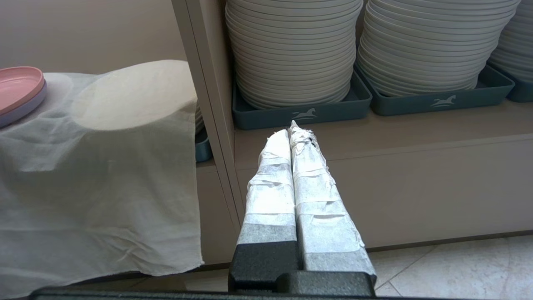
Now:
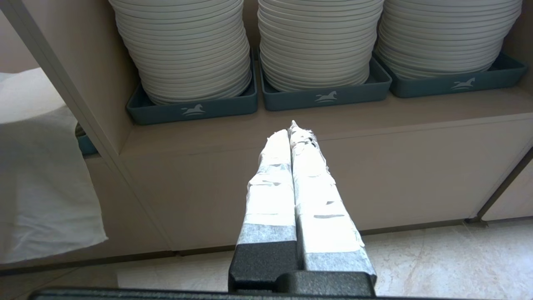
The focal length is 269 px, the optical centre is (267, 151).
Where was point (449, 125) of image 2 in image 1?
out of view
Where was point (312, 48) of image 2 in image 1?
[436, 51]
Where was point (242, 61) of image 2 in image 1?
[350, 64]
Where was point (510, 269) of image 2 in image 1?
out of view
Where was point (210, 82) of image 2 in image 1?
[323, 86]
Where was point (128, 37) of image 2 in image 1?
[246, 38]
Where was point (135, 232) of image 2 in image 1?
[219, 244]
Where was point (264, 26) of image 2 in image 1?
[379, 28]
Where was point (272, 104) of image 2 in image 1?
[384, 109]
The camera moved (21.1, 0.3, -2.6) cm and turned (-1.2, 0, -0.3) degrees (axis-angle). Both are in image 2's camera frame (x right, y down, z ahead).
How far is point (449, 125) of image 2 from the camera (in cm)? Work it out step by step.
In image 1: out of view, so can't triangulate
Estimated depth ≈ 49.1 cm
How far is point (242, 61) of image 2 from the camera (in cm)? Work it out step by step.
In image 1: (350, 64)
Lens distortion: small
Without the rotation = (350, 64) rotated by (1.2, 0, 0.3) degrees = (351, 58)
Shift in x = 351 − 242 = 109 px
Pixels from centre = 351 − 267 = 84 px
Depth = (focal length × move right − pixels from centre × move ahead) / shift = (269 × 21.1 − 84 × (-2.6)) / 109 = (5675.9 − (-218.4)) / 109 = 5894.3 / 109 = 54.1 cm
